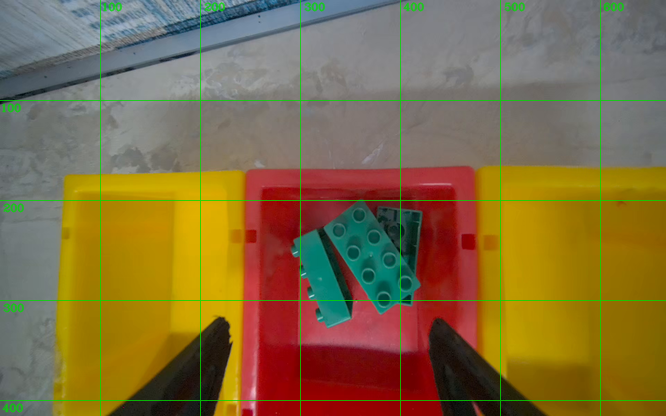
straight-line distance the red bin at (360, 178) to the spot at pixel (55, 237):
32.4 cm.
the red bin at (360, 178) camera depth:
12.2 cm.
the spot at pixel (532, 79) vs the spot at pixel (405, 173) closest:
The spot at pixel (405, 173).
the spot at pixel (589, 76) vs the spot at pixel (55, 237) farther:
The spot at pixel (55, 237).
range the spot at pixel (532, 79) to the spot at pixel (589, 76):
4.0 cm.
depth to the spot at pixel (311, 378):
19.3 cm.
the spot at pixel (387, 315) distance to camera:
18.8 cm.
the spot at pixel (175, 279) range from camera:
21.6 cm.
